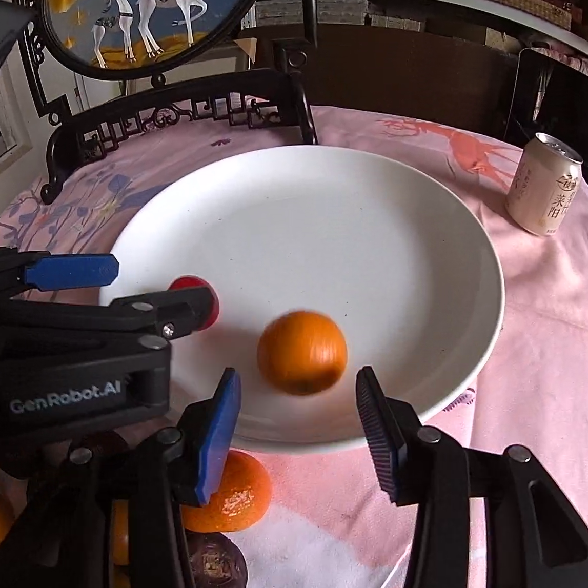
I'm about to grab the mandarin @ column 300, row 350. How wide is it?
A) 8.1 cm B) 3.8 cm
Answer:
B)
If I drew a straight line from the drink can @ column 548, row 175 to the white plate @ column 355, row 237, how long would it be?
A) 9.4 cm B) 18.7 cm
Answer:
B)
